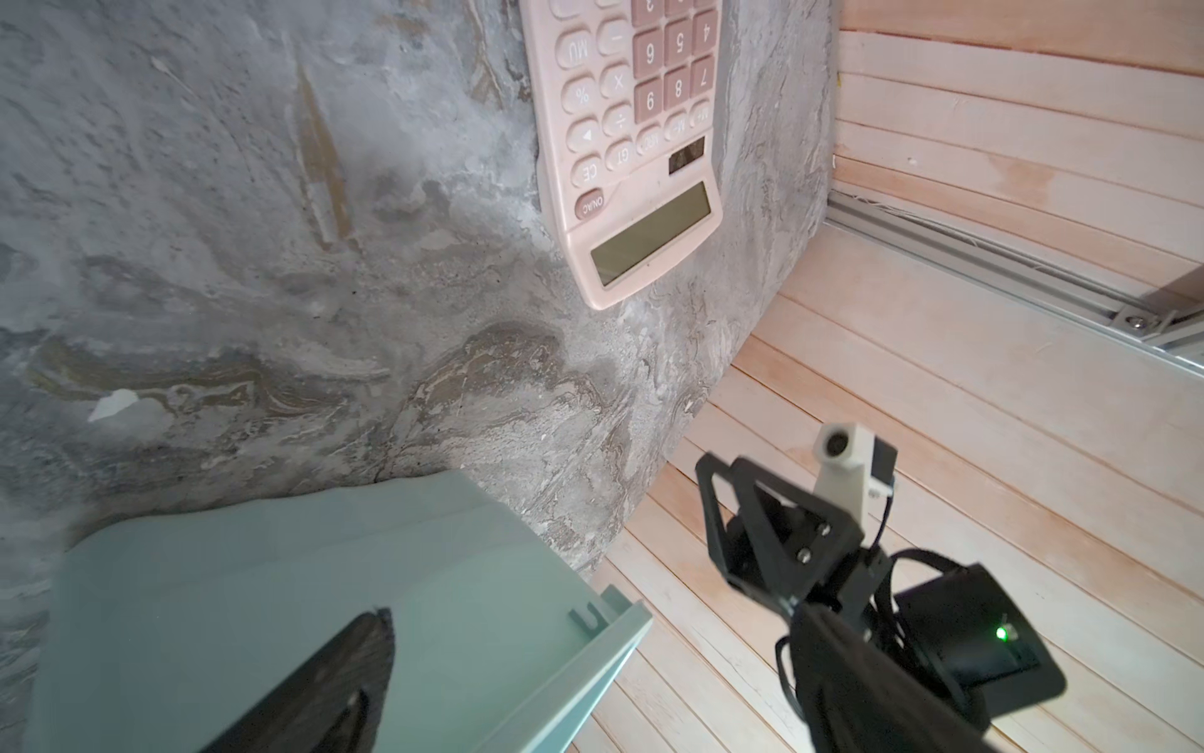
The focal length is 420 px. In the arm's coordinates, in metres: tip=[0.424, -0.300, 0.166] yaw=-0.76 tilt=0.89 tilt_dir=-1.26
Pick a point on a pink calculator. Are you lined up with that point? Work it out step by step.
Pink calculator: pixel (626, 144)
Going straight down, the gripper lands at: (311, 319)
Error right in the picture ≈ 0.151 m
Error up in the picture ≈ 0.024 m
Picture right, in the arm's axes = (cos(yaw), sin(yaw)) = (cos(-0.76), sin(-0.76)) = (0.725, -0.689)
Picture up, in the arm's axes = (-sin(yaw), cos(yaw)) = (0.689, 0.725)
Move = error right × picture right + error up × picture up = 0.151 × (0.725, -0.689) + 0.024 × (0.689, 0.725) = (0.126, -0.087) m
Target = tip + move = (0.424, -0.300) + (0.126, -0.087) = (0.550, -0.387) m
Length of the move = √(0.126² + (-0.087)²) = 0.153 m
Lined up (within 0.02 m)? 0.153 ≥ 0.02, so no
